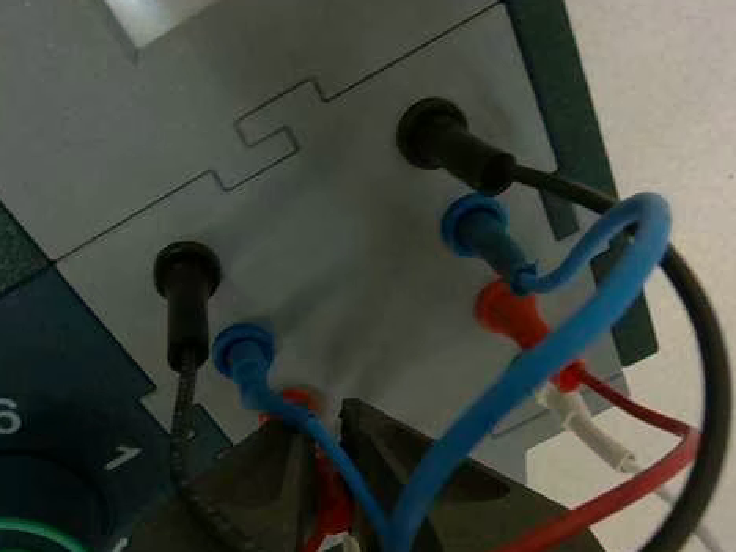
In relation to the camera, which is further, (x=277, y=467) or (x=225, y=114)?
(x=225, y=114)

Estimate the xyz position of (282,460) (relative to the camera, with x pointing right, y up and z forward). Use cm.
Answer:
(-1.3, -2.9, 10.1)

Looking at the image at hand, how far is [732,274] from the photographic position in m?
0.291

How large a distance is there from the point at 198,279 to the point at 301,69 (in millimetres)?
43

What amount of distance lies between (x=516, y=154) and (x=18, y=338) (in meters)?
0.110

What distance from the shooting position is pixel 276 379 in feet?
0.500

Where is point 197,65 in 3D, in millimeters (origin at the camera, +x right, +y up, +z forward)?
(-31, 38, 118)

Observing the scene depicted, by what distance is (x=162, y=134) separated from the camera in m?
0.122

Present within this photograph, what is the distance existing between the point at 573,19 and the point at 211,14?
148mm

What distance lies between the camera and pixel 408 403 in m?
0.165

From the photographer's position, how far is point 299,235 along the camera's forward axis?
138 mm

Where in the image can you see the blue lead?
(469,431)

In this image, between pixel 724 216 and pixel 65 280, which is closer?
pixel 65 280

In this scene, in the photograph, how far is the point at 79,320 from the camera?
0.133 m

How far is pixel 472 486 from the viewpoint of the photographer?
0.093m

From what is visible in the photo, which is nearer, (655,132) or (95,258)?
(95,258)

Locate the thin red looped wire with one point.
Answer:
(549, 532)

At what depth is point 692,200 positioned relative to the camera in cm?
27.0

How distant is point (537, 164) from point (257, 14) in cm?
6.4
